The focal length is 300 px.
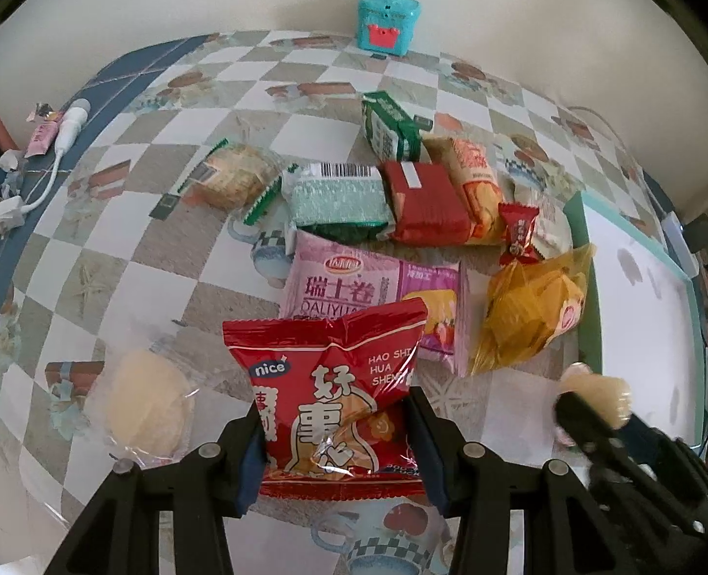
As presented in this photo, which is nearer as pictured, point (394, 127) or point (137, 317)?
point (137, 317)

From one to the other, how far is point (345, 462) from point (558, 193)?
31.4cm

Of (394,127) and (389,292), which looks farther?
(394,127)

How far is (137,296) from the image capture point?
166 millimetres

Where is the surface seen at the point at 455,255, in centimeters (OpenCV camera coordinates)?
(7.1, -2.3, 20.1)

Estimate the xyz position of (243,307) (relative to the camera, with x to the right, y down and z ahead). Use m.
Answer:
(-0.066, 0.011, 0.172)

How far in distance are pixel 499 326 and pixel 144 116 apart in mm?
403

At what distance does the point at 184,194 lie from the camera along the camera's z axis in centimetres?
20.1

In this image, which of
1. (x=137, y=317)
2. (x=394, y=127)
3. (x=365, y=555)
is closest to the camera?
(x=365, y=555)

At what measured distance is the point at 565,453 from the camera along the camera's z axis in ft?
0.501

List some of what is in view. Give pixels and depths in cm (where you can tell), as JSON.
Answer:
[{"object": "green pack", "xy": [339, 206], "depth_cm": 17.5}, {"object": "red peanut bag", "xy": [334, 391], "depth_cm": 9.3}, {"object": "teal box", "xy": [387, 24]}, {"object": "pink Swiss-roll pack", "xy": [373, 294], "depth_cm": 14.4}, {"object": "tray", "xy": [587, 284]}, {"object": "red pack", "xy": [424, 208], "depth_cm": 16.8}]

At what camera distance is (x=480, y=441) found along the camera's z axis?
0.154 meters

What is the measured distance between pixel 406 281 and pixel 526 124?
0.323 metres

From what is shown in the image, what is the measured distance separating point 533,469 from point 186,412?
0.171 metres

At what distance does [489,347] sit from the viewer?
0.167 metres

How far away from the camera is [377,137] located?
0.213 metres

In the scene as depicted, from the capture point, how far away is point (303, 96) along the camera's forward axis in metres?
0.262

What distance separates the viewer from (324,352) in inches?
3.72
